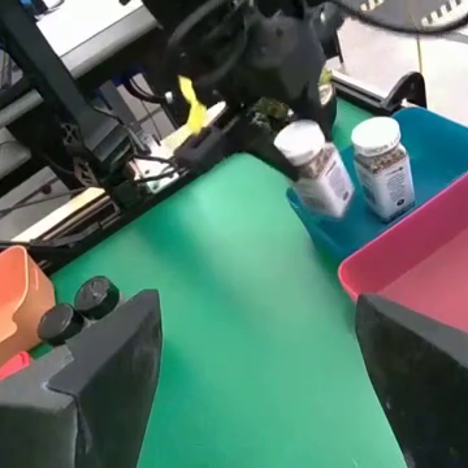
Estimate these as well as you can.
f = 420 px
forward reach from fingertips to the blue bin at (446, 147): 37.7 centimetres
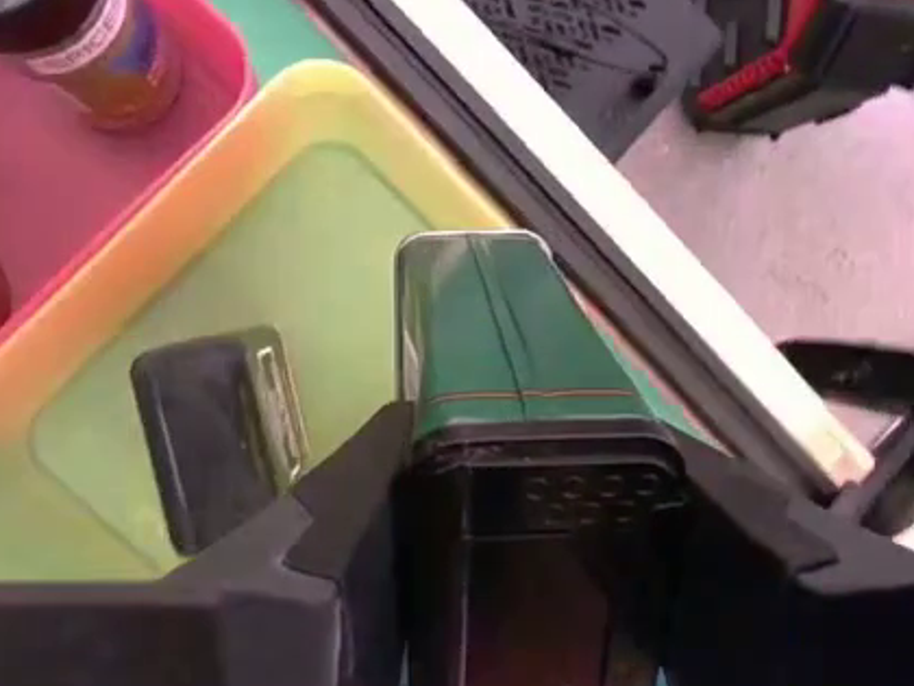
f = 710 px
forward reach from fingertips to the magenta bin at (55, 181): 16.6 centimetres
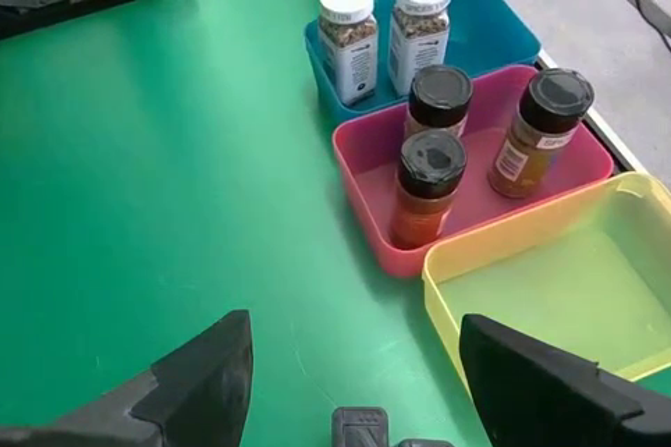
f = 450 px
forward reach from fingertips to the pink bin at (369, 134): 29.9 centimetres
